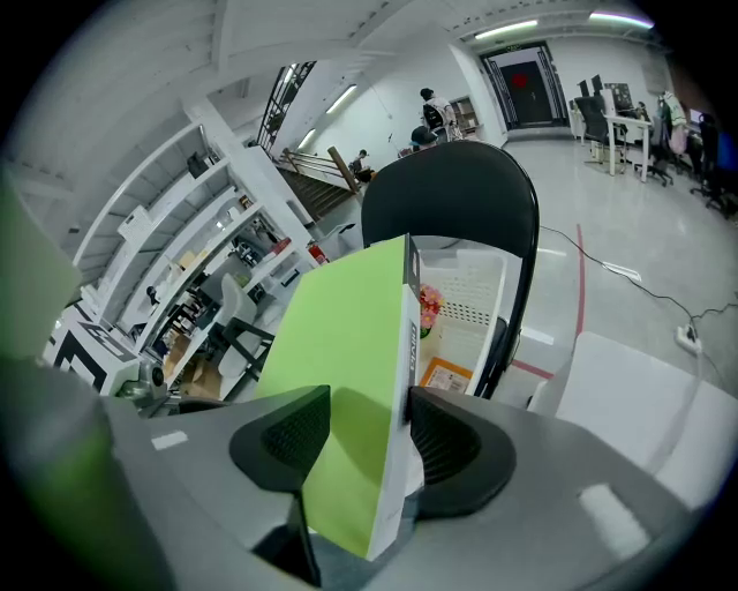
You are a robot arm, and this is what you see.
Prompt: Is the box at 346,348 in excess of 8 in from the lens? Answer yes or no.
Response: no

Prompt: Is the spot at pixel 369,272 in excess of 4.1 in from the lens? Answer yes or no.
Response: yes

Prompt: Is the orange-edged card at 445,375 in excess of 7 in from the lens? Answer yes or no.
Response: yes

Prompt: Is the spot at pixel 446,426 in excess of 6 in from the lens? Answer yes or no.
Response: no

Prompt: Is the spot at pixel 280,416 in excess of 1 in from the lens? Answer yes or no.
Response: yes

